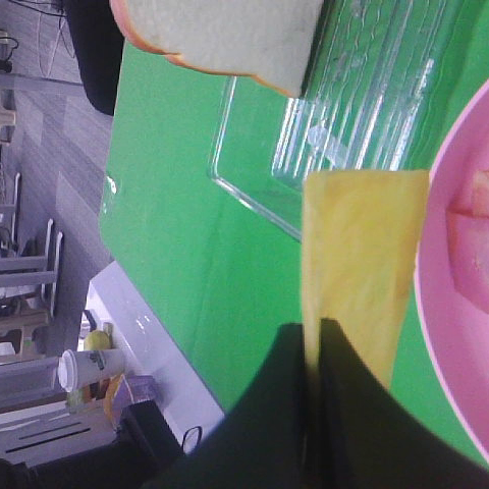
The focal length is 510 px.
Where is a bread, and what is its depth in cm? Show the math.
Position in the image: (260, 40)
Endpoints: (140, 48), (311, 48)
Span in pixels = 311 - 140 = 171 px
Physical span ≈ 11.0 cm
Depth = focal length * physical span / span in pixels = 510 * 11.0 / 171 = 32.8 cm
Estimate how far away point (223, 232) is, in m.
0.435
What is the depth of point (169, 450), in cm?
46.1
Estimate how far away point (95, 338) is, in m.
1.195
